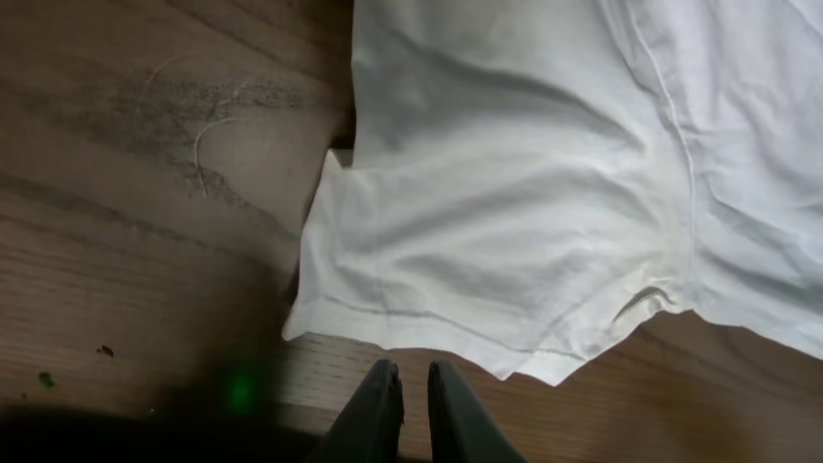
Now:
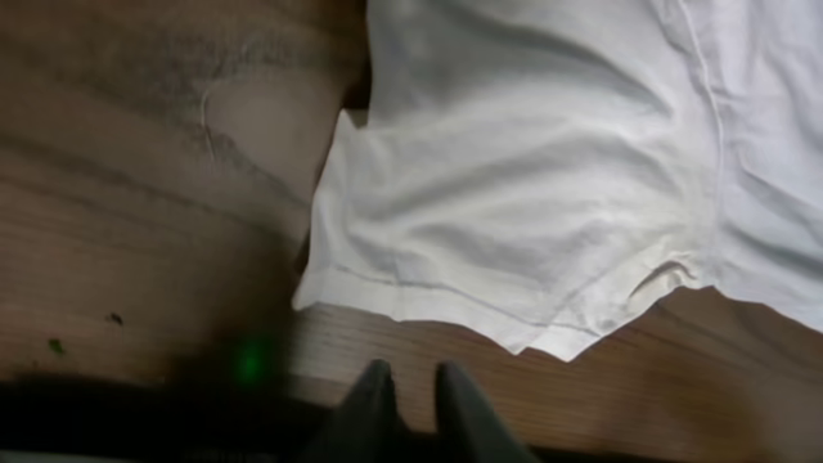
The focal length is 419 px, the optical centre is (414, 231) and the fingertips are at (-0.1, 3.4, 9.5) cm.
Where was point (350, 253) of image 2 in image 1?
[338, 284]
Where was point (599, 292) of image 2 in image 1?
[583, 317]
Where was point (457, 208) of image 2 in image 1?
[441, 240]
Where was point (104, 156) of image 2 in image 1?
[100, 194]
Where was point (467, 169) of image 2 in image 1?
[451, 202]
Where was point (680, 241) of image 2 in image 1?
[659, 267]
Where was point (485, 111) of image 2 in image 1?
[466, 149]
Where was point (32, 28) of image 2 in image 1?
[32, 75]
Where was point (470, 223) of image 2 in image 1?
[454, 253]
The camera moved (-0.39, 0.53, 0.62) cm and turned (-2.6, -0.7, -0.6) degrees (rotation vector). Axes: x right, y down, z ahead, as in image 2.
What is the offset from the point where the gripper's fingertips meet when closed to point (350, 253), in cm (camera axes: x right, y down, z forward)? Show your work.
In image 1: (338, 284)
Lens distortion: small
With the camera's turn undone = (338, 284) rotated by (2.6, 0.7, 0.6) degrees = (343, 264)
Shift in y = 264 - 253 = 11 px
Pixels from centre = 264 - 231 = 33 px
Depth = (focal length × move down - pixels from centre × move ahead) / shift = (419 × 0.53 - 33 × 0.62) / 11 = (222.07 - 20.46) / 11 = 201.61 / 11 = 18.3 cm
Right of the camera = (x - centre x) × depth / focal length = (350 - 414) × 18.3 / 419 = -2.8 cm
Down from the camera = (y - centre y) × depth / focal length = (253 - 231) × 18.3 / 419 = 1.0 cm
From the fingertips = (right, down, depth) - fingertips = (-2.8, 1.0, 18.3) - (-0.1, 3.4, 9.5) = (-2.7, -2.4, 8.8) cm
If I closed now, would that point be between the fingertips? no
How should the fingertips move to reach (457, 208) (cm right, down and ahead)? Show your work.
In image 1: (441, 240)
Lens distortion: small
With the camera's turn undone = (441, 240) rotated by (2.6, 0.7, 0.6) degrees = (446, 221)
Shift in y = 221 - 208 = 13 px
Pixels from centre = 221 - 231 = -10 px
Depth = (focal length × move down - pixels from centre × move ahead) / shift = (419 × 0.53 - (-10) × 0.62) / 13 = (222.07 - (-6.2)) / 13 = 228.27 / 13 = 17.6 cm
Right of the camera = (x - centre x) × depth / focal length = (457 - 414) × 17.6 / 419 = 1.8 cm
Down from the camera = (y - centre y) × depth / focal length = (208 - 231) × 17.6 / 419 = -1.0 cm
From the fingertips = (right, down, depth) - fingertips = (1.8, -1.0, 17.6) - (-0.1, 3.4, 9.5) = (1.9, -4.4, 8.1) cm
If I closed now, would that point be between the fingertips? no
